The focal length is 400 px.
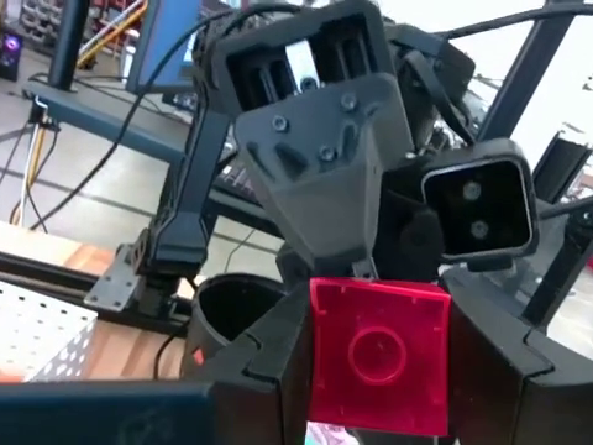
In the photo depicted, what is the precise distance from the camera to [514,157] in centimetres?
15.6

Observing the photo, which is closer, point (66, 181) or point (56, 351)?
point (56, 351)

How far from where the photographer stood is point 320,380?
8.8cm

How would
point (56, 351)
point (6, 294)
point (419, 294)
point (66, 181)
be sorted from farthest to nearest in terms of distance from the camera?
point (66, 181) → point (6, 294) → point (56, 351) → point (419, 294)

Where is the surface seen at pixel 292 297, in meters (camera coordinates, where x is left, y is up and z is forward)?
(0.001, -0.017, 0.094)

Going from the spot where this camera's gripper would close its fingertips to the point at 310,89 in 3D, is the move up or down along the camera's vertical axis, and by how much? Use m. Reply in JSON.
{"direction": "up", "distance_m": 0.067}

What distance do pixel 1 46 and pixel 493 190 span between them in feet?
16.434

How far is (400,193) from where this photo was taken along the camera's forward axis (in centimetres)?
17.3

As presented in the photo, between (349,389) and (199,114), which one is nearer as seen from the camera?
(349,389)

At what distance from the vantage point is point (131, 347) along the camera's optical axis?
0.553 metres

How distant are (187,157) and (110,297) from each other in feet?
0.774

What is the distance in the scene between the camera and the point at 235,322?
0.555 metres

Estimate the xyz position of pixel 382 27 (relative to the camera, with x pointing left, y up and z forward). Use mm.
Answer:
(-29, 66, 133)

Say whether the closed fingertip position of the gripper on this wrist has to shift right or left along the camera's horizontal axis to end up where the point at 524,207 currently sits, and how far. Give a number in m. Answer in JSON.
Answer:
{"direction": "right", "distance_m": 0.075}

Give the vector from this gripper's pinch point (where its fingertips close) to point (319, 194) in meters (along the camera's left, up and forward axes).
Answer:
(0.015, 0.028, 0.001)

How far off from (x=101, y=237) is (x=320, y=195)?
2.418 m

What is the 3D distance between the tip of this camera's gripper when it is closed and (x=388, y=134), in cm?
5.4

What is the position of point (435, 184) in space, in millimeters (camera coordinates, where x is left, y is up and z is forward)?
(-61, 17, 170)

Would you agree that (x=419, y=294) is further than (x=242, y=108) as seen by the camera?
No

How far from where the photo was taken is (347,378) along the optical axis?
8.7 cm

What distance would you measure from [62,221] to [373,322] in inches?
100.89

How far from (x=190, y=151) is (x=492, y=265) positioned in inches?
16.69

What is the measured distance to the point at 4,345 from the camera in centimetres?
43.0

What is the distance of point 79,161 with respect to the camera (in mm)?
3081

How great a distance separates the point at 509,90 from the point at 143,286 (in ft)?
1.825

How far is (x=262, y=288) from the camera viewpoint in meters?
0.560

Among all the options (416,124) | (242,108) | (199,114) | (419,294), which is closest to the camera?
(419,294)
